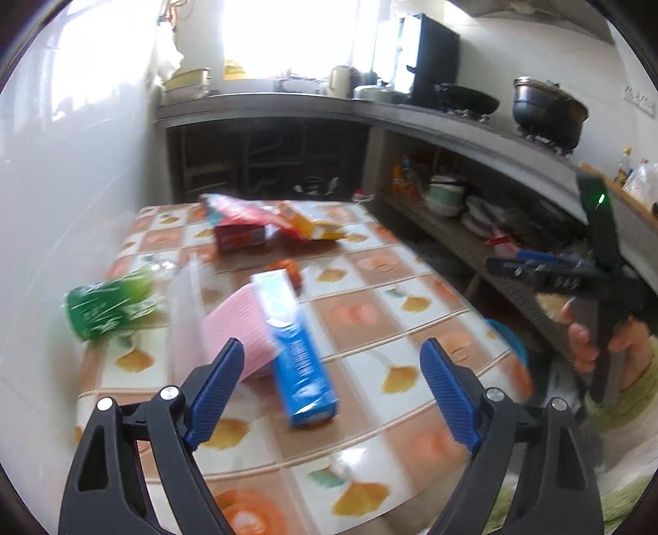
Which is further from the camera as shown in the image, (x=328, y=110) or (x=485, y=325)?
(x=328, y=110)

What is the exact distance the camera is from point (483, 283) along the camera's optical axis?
0.78 metres

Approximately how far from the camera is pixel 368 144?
1.09m

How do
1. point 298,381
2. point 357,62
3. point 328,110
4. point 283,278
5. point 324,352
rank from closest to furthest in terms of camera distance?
1. point 298,381
2. point 324,352
3. point 283,278
4. point 328,110
5. point 357,62

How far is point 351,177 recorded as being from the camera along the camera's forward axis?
1.47 metres

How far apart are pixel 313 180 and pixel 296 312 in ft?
3.92

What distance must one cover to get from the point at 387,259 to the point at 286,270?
7.60 inches

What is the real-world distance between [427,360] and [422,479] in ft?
0.56

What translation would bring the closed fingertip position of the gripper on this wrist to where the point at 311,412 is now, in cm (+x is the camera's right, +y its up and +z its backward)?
(-1.5, -8.0, -6.3)

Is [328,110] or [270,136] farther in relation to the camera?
[270,136]

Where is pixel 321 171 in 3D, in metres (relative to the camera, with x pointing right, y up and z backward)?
(-0.046, 0.665, -1.490)

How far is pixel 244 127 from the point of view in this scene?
3.328 ft

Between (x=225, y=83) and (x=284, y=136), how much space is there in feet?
1.83

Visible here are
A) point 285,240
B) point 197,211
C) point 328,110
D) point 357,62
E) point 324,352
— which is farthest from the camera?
point 357,62

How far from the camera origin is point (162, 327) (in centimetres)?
26.9

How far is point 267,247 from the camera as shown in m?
0.44

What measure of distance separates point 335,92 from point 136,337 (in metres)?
1.67

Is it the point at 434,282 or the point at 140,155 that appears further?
the point at 140,155

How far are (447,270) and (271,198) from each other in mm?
1117

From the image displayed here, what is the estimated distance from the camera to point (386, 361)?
0.911 feet

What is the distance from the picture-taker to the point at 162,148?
2.696 ft

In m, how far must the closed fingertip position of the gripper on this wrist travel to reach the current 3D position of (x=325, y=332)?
0.18

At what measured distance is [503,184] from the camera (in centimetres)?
93.7

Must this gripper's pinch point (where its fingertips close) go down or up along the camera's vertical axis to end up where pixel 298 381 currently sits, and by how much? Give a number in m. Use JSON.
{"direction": "down", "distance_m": 0.057}

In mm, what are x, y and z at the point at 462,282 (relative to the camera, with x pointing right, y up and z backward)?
(684, -25, -1172)

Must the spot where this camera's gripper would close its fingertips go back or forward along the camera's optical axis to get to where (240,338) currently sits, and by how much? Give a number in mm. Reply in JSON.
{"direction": "forward", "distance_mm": 91}

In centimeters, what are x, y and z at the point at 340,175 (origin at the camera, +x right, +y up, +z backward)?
(7.2, 63.4, -147.8)
